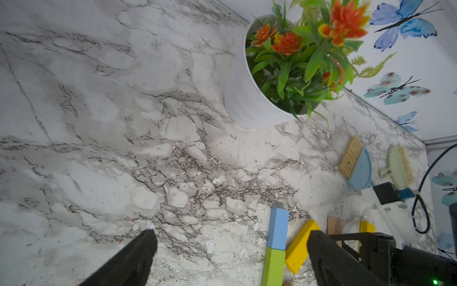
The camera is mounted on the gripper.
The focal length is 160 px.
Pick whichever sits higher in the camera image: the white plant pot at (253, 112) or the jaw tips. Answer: The white plant pot at (253, 112)
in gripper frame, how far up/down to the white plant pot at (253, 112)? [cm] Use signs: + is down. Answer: -2.8
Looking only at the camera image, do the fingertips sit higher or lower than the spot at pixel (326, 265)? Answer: Higher
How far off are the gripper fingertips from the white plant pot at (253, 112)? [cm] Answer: 15.3
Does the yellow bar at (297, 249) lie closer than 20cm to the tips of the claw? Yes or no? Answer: No
